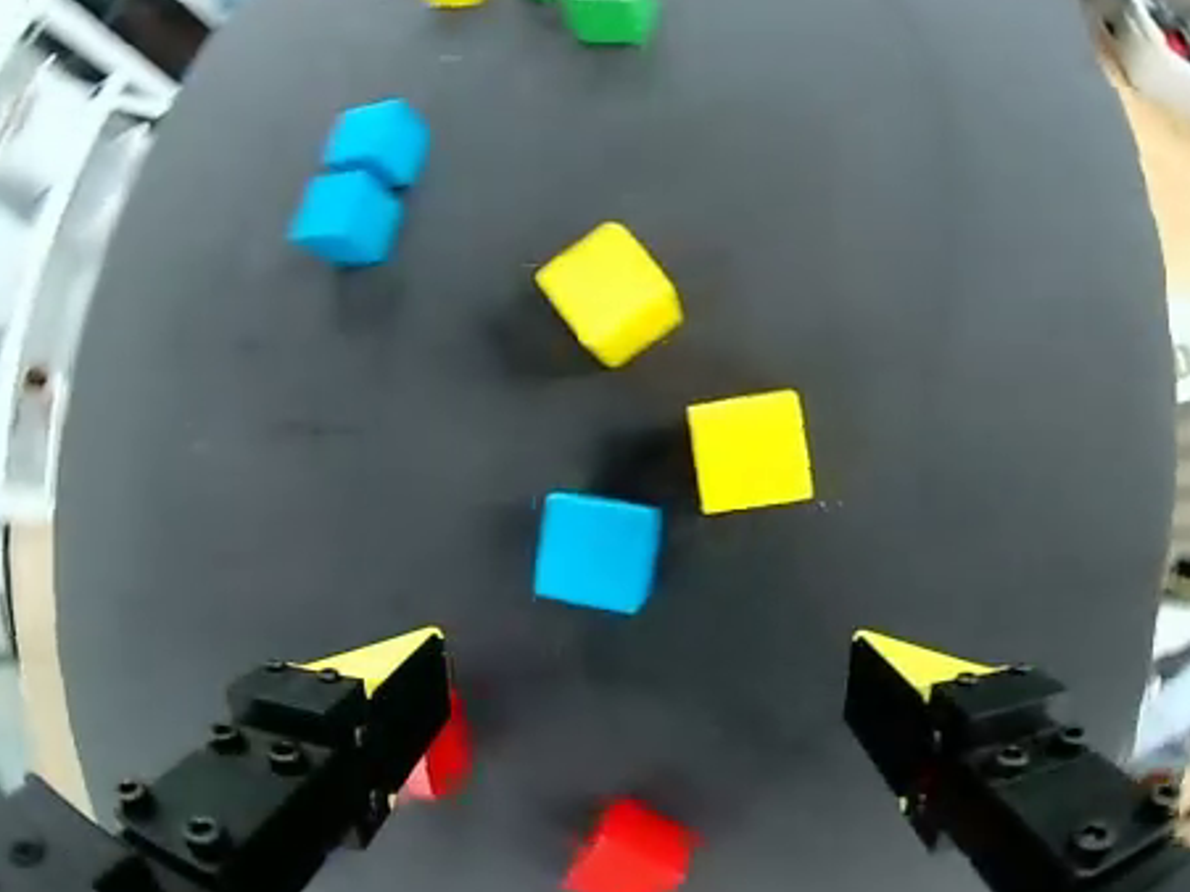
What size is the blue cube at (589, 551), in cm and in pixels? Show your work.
Actual size ≈ 3.3 cm
Edge pixels: (538, 543), (653, 562)
Size in the image = √((653 − 538)² + (562 − 543)²) = 117 px
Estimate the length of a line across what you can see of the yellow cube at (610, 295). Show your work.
Actual size ≈ 3.1 cm
Edge pixels: (570, 324), (656, 262)
Size in the image = √((656 − 570)² + (324 − 262)²) = 106 px
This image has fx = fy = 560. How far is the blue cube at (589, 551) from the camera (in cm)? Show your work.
Depth = focal length × actual size / size in the image = 560 × 3.3 / 117 = 15.8 cm
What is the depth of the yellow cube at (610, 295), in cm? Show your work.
Depth = focal length × actual size / size in the image = 560 × 3.1 / 106 = 16.4 cm
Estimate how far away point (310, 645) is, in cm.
19.2
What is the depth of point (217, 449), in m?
0.21
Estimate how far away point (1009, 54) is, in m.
0.18
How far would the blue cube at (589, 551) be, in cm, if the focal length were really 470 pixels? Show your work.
Depth = focal length × actual size / size in the image = 470 × 3.3 / 117 = 13.3 cm
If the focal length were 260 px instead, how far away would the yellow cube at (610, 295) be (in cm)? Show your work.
Depth = focal length × actual size / size in the image = 260 × 3.1 / 106 = 7.6 cm
